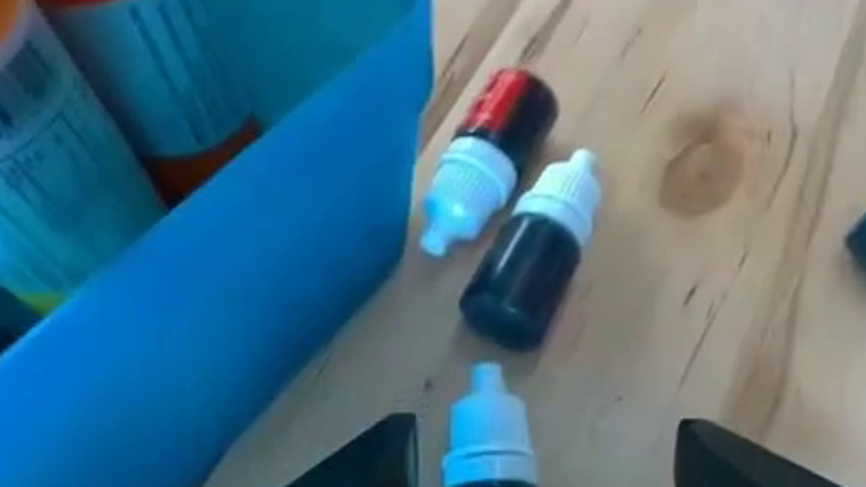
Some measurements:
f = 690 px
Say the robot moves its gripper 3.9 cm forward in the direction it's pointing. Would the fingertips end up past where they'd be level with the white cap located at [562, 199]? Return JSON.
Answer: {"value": false}
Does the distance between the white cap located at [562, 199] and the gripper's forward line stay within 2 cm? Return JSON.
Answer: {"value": false}
